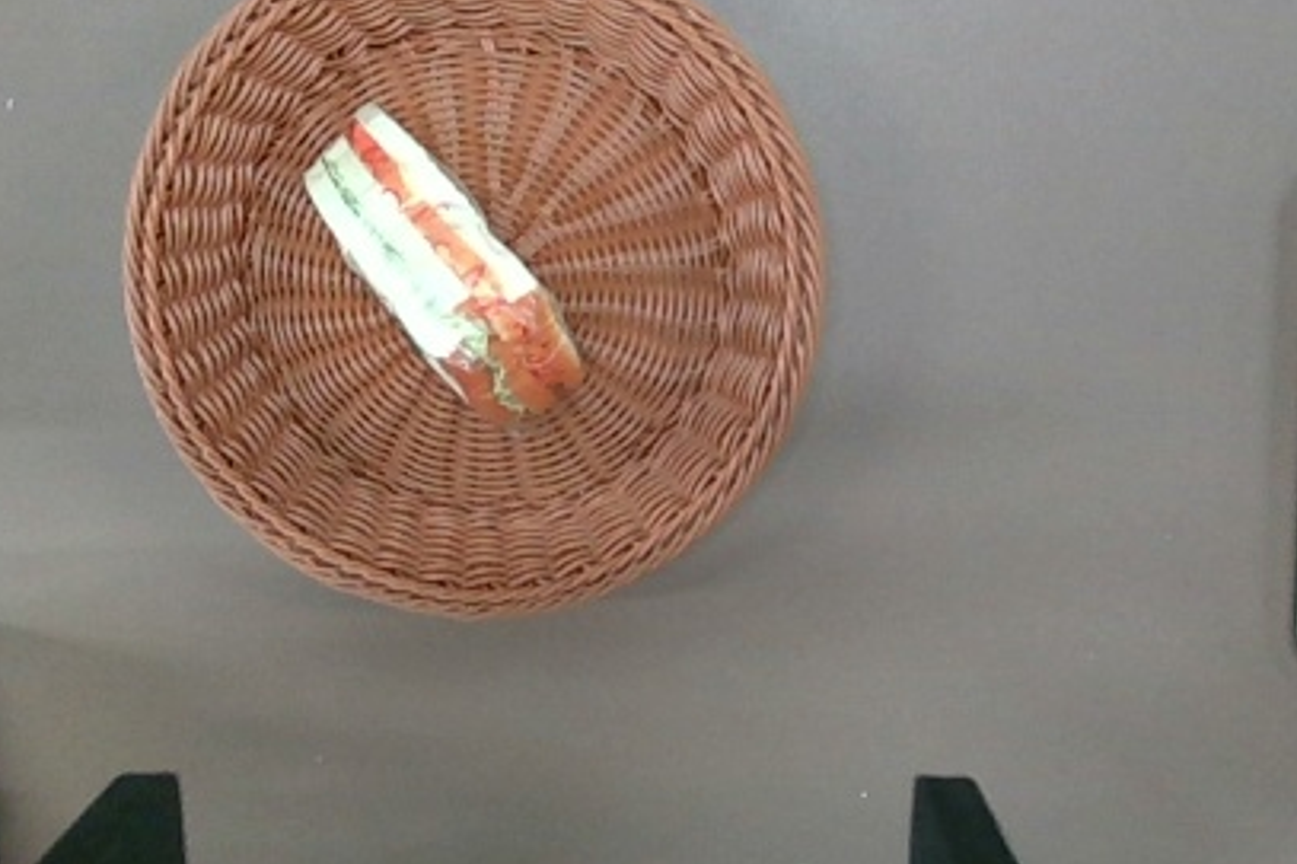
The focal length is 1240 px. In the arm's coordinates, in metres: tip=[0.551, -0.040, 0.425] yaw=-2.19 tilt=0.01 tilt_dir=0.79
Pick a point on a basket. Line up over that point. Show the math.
Basket: at (623, 145)
Going straight down, the gripper lands at: (627, 367)
Gap right in the image ≈ -0.001 m
Gap up in the image ≈ 0.100 m
Image right, in the arm's axes = (cos(yaw), sin(yaw)) = (cos(-2.19), sin(-2.19)) = (-0.580, -0.814)
Image up, in the arm's axes = (-sin(yaw), cos(yaw)) = (0.814, -0.580)
Move = gap right × image right + gap up × image up = -0.001 × (-0.580, -0.814) + 0.100 × (0.814, -0.580) = (0.082, -0.057) m
Target = tip + move = (0.551, -0.040) + (0.082, -0.057) = (0.633, -0.097) m
Distance to move = √(0.082² + (-0.057)²) = 0.100 m
Lined up already (within 0.02 m)? 0.100 ≥ 0.02, so no
